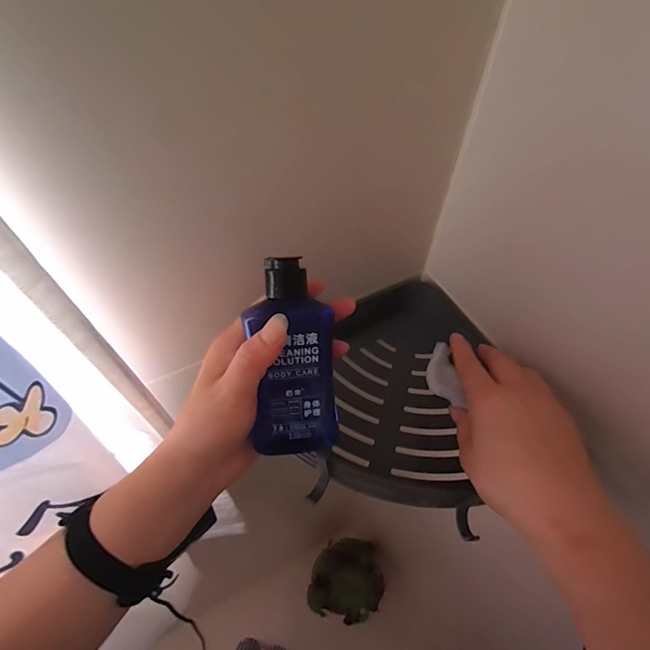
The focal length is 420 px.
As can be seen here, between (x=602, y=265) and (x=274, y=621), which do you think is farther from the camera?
(x=274, y=621)

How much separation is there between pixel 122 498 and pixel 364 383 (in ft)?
0.762

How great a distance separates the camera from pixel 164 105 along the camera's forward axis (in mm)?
498

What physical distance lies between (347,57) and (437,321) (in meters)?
0.429

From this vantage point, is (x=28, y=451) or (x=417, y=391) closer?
(x=28, y=451)

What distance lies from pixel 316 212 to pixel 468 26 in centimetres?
35.0

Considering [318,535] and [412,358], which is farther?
[318,535]

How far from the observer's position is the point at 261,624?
1190mm

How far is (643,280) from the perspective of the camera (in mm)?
574

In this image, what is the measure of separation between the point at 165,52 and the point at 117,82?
0.241 feet

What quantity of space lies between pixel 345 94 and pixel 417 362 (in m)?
0.445

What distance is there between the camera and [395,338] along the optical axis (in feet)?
1.487

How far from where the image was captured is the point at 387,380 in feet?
1.385

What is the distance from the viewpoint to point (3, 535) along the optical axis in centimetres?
28.6

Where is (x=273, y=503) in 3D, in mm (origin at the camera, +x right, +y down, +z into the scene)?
(-162, 578, 1317)

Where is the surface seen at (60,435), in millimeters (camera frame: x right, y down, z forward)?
(-149, 63, 236)

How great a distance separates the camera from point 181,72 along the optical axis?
0.499m

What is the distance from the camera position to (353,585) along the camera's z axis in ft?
3.197

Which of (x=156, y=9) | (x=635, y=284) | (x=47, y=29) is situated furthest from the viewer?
(x=635, y=284)

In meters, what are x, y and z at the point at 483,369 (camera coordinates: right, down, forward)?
(0.122, 0.036, 0.318)

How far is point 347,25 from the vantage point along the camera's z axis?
60.8 cm

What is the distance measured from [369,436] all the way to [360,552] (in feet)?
2.506

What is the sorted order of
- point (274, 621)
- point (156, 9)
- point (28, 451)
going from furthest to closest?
point (274, 621), point (156, 9), point (28, 451)
